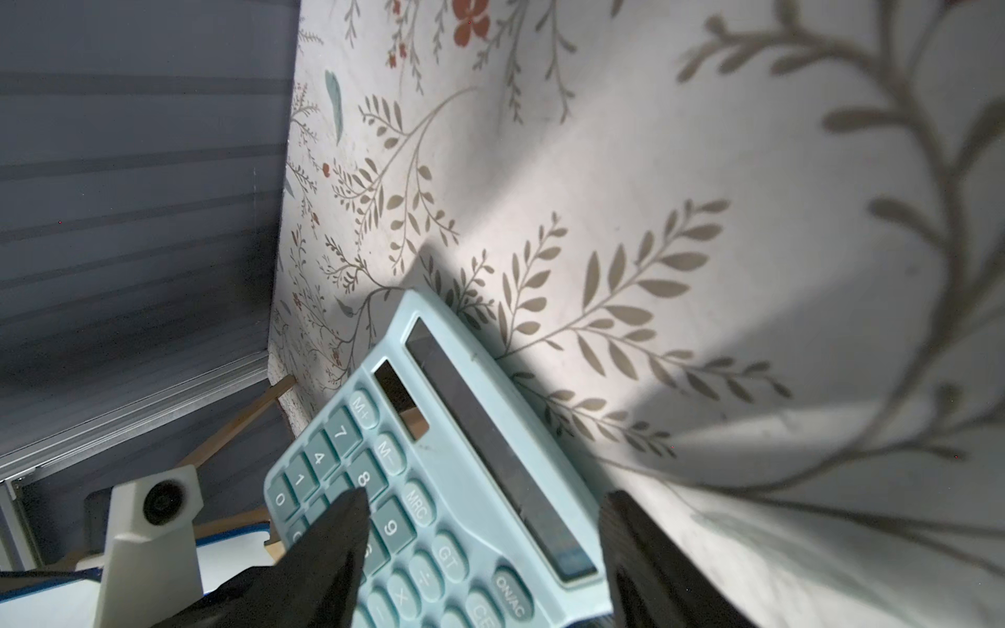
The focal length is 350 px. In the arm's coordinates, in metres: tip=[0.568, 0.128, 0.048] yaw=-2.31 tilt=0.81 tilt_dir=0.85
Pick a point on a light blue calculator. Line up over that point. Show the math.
Light blue calculator: pixel (483, 546)
Going straight down, the gripper lands at: (547, 454)
Gap right in the image ≈ -0.013 m
Gap up in the image ≈ -0.044 m
Image right, in the arm's axes = (cos(yaw), sin(yaw)) = (cos(-2.31), sin(-2.31)) = (-0.674, -0.739)
Image up, in the arm's axes = (-sin(yaw), cos(yaw)) = (0.739, -0.674)
Move = gap right × image right + gap up × image up = -0.013 × (-0.674, -0.739) + (-0.044) × (0.739, -0.674) = (-0.024, 0.039) m
Target = tip + move = (0.568, 0.128) + (-0.024, 0.039) = (0.544, 0.167) m
Distance to move = √((-0.024)² + 0.039²) = 0.046 m
Lined up before moving (within 0.02 m)? 0.046 ≥ 0.02, so no
